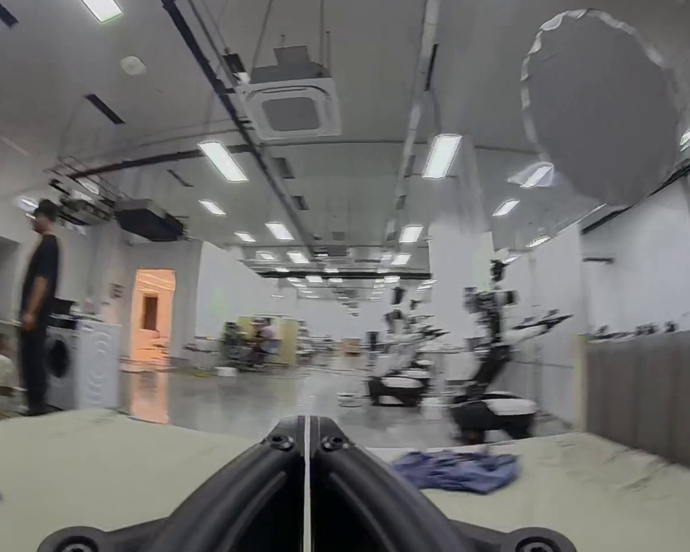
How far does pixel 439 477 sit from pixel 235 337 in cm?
678.5

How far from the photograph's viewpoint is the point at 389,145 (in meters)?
7.004

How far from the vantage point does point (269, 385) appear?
532.2 centimetres

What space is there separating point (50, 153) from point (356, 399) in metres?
8.786

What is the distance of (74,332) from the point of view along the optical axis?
2097 mm

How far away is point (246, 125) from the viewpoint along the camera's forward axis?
169.74 inches

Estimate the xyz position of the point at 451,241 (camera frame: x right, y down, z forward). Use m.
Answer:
(2.196, -0.715, 6.581)

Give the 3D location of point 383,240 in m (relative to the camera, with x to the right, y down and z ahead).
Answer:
(0.998, -0.906, 8.429)

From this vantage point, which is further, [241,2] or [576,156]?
[241,2]

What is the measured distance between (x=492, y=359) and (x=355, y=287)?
18.544ft

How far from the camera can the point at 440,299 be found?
6.376m

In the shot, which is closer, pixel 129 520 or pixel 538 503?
pixel 129 520

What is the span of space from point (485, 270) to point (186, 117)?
603.7 cm

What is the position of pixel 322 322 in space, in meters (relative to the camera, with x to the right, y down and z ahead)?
(-0.543, 1.130, 7.870)

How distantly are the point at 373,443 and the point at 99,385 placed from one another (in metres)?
2.484

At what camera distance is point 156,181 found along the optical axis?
730.5 cm

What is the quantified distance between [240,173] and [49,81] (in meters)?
4.416

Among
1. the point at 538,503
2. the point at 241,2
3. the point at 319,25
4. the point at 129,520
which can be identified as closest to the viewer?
the point at 129,520

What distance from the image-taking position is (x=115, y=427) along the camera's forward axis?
2.833ft

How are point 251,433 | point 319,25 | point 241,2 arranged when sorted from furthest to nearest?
1. point 319,25
2. point 241,2
3. point 251,433

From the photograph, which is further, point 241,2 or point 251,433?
point 241,2

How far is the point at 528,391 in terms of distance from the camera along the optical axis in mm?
3313

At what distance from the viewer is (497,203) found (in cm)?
760.5
